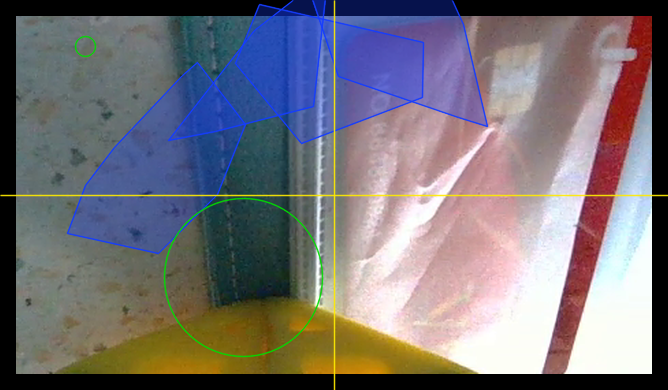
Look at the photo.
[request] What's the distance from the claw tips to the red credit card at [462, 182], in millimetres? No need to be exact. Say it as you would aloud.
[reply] Forty-one millimetres
